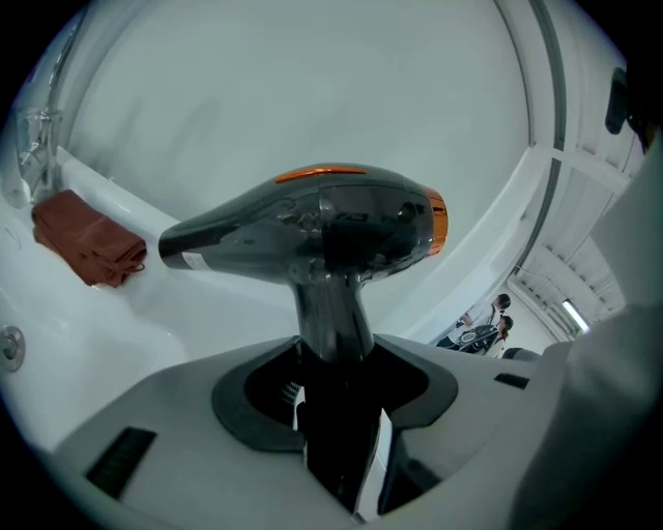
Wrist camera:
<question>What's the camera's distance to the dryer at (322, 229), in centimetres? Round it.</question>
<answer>9 centimeters.</answer>
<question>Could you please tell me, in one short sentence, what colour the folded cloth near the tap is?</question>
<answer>The folded cloth is reddish brown.</answer>
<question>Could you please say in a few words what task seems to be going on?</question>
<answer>Handling a hair dryer at a sink</answer>
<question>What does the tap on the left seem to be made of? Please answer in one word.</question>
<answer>Metal</answer>
